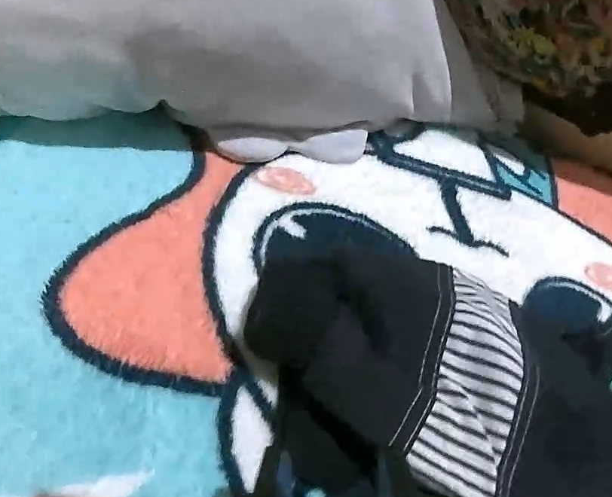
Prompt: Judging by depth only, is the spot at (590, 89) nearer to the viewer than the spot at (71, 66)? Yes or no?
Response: No

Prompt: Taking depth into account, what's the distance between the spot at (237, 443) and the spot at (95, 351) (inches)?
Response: 3.0 inches

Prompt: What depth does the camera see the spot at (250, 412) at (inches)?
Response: 7.4 inches

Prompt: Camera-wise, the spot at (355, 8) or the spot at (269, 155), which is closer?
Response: The spot at (355, 8)

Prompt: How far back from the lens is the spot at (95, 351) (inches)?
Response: 7.5 inches

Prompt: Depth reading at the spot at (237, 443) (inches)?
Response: 7.0 inches

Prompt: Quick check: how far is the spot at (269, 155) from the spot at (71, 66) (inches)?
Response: 5.3 inches

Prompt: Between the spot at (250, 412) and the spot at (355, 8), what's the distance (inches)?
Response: 8.4 inches

